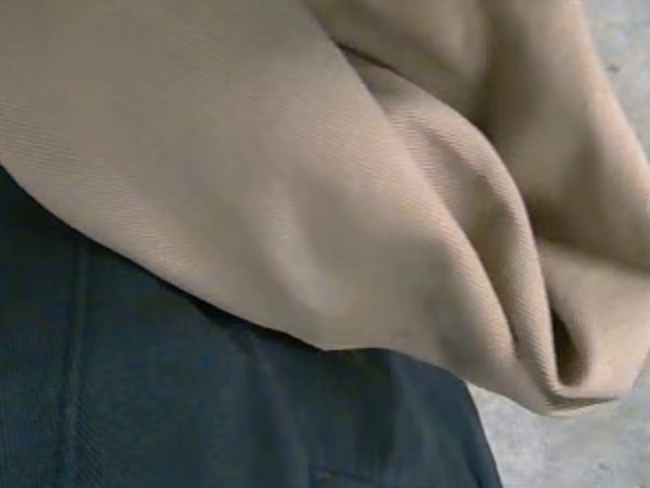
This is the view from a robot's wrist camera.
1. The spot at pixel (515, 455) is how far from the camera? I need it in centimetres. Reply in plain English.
In camera coordinates, the spot at pixel (515, 455) has a depth of 50.6 cm.
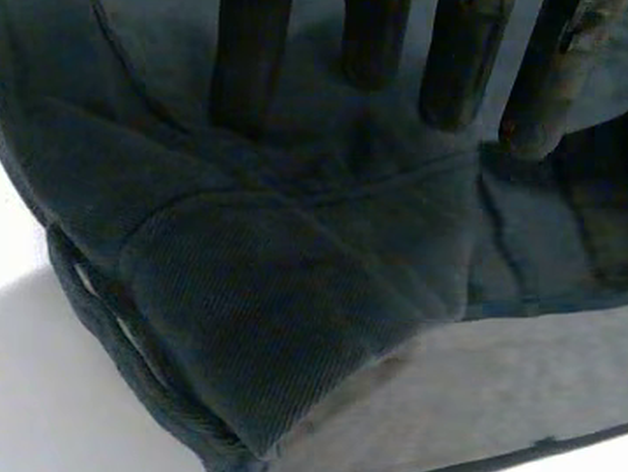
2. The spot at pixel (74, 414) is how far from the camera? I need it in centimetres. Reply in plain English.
In camera coordinates, the spot at pixel (74, 414) has a depth of 16.9 cm.
